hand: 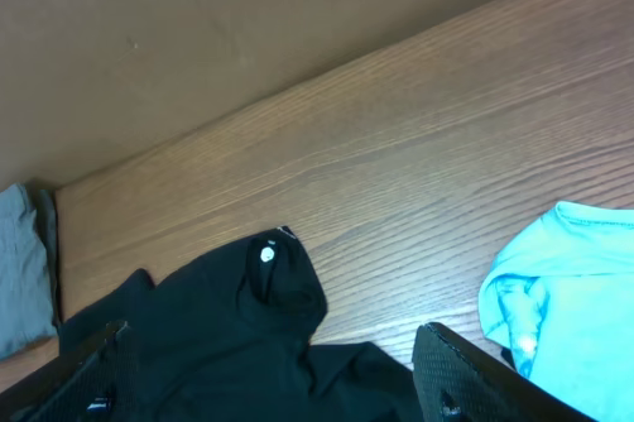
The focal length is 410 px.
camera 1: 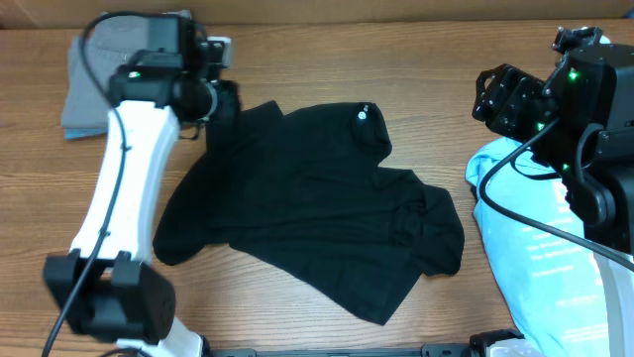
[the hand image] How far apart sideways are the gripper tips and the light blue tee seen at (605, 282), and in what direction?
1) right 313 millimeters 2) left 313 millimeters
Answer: 1)
